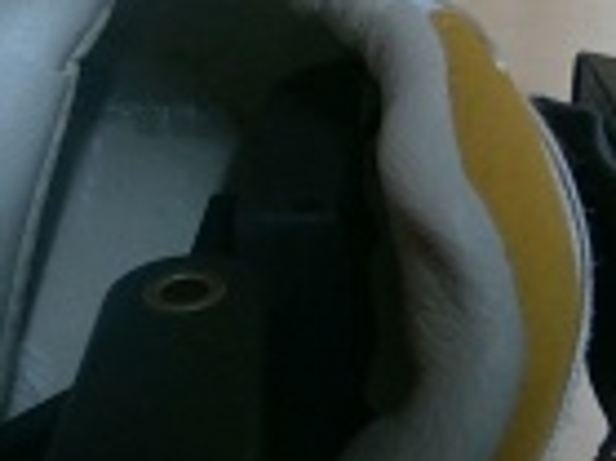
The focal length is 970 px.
camera range to point 188,414 (centimetres) = 6.5
camera range to point 188,339 (centimetres) = 7.2
camera range to point 556,55 (centimetres) = 16.2
